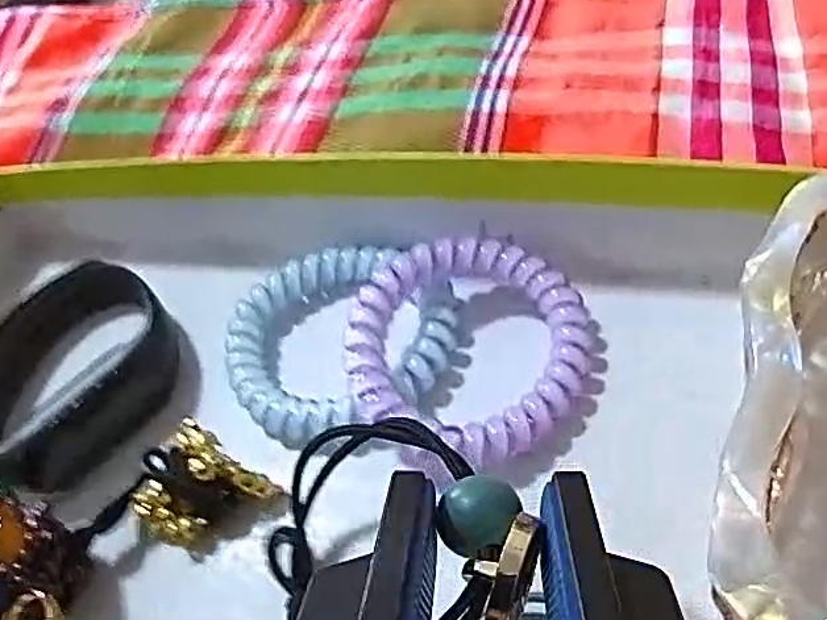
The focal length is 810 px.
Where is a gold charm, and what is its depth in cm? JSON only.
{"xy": [507, 578], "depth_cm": 11.0}
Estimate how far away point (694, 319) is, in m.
0.172
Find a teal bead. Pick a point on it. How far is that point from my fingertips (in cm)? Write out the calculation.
Where the fingertips would meet: pixel (487, 519), depth ~ 12.9 cm
Teal bead: pixel (469, 506), depth ~ 11.7 cm
Forward = object depth - fingertip depth = 11.7 - 12.9 = -1.2 cm
Right of the fingertips ~ -0.3 cm
Down from the fingertips ~ -0.6 cm
Total distance = sqrt(forward**2 + right**2 + down**2) = sqrt((-1.2)**2 + (-0.3)**2 + (-0.6)**2) = 1.4 cm
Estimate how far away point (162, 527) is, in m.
0.155
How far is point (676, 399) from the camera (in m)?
0.162
